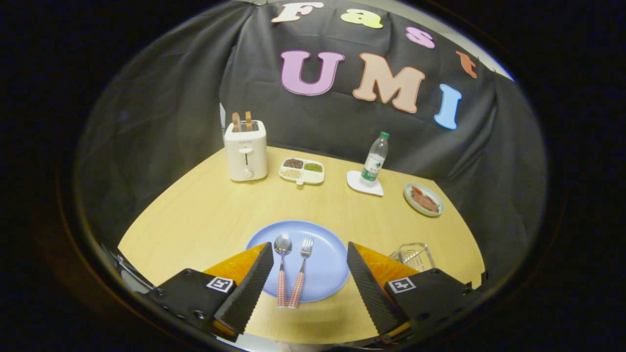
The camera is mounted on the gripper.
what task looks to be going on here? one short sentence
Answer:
It looks like a tabletop meal or breakfast setup task.
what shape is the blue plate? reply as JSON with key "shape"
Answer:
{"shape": "round"}
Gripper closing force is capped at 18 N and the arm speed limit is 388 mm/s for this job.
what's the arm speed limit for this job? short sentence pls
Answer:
The arm speed limit is 388 mm/s.
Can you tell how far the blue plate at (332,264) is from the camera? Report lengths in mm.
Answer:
Somewhere near 276 millimetres.
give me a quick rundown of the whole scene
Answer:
Fisheye view of a light wood table with a white toaster holding bread, a small divided dish, a bottle with a green cap, a dish of reddish-brown food and a wire rack. A spoon and fork lie on a blue plate between two gripper fingers. Behind the table is a black cloth with colorful letters on it.
